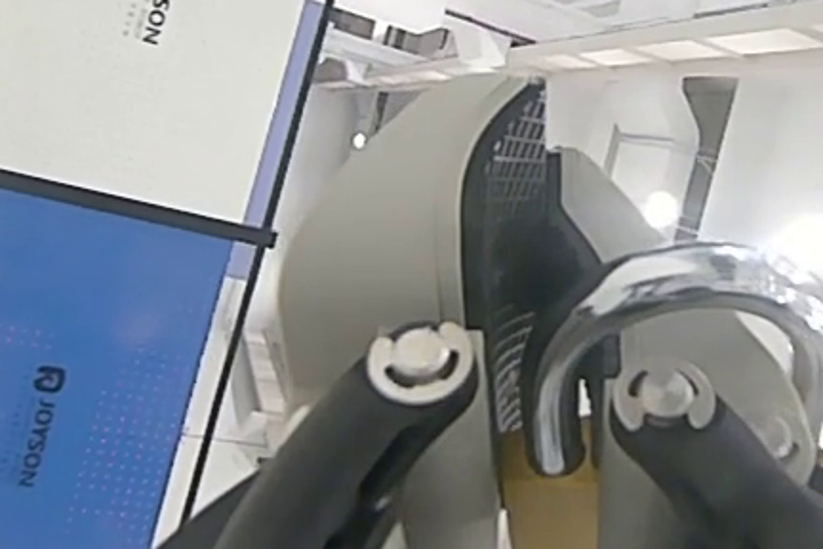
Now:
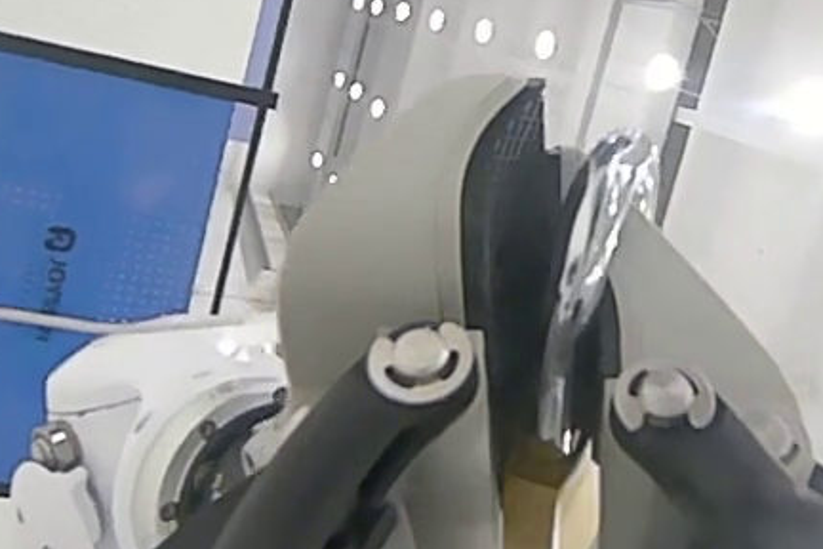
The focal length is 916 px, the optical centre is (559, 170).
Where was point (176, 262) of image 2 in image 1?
[166, 402]
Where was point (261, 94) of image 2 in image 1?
[261, 232]
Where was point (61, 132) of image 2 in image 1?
[60, 269]
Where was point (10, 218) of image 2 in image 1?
[2, 356]
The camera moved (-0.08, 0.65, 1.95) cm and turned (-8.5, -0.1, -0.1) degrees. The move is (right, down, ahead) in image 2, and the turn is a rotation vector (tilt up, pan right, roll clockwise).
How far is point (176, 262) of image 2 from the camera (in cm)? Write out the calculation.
In image 1: (166, 402)
Lens distortion: small
Without the rotation = (166, 402) rotated by (8.5, 0.1, 0.1) degrees = (178, 261)
Shift in x = 178 - 176 = 2 px, too small to triangulate
Depth by eye ≈ 316.9 cm
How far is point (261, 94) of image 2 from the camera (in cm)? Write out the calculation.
In image 1: (261, 232)
Lens distortion: small
Without the rotation = (261, 232) rotated by (8.5, 0.1, 0.1) degrees = (262, 95)
Shift in x = 262 - 261 = 1 px, too small to triangulate
Depth by eye ≈ 310.6 cm
